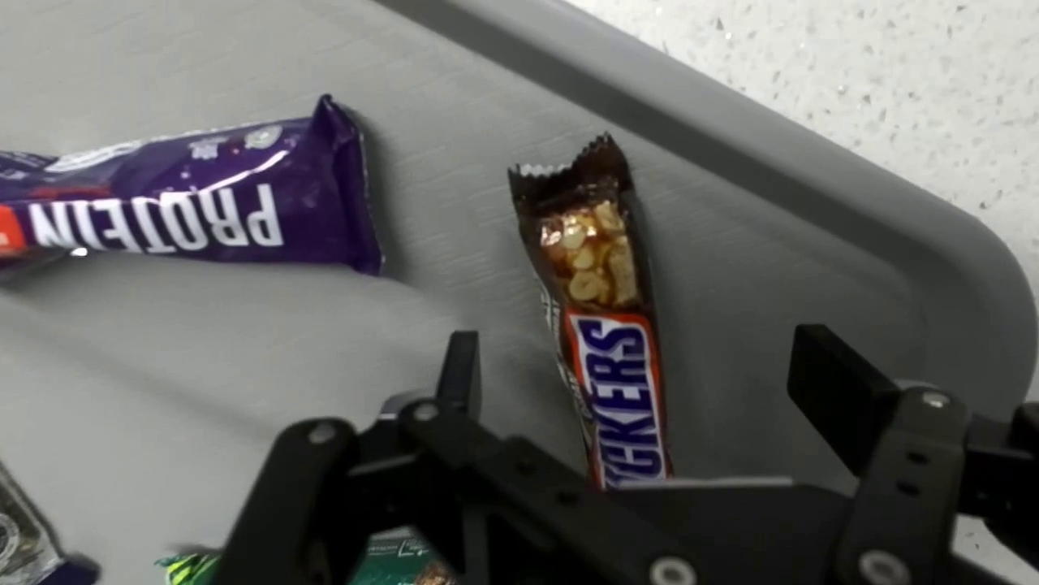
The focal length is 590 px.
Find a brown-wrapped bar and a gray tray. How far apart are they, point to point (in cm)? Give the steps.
Brown-wrapped bar: at (571, 200), depth ~ 15.1 cm
Gray tray: at (171, 356), depth ~ 19.4 cm
Gap in the image plane ~ 13.5 cm
Depth gap = 19.4 - 15.1 = 4.3 cm
Distance = sqrt(gap in the image plane**2 + depth gap**2) = sqrt(13.5**2 + 4.3**2) = 14.2 cm
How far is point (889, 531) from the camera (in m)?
0.074
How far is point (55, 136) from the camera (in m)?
0.169
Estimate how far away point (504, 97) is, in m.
0.161
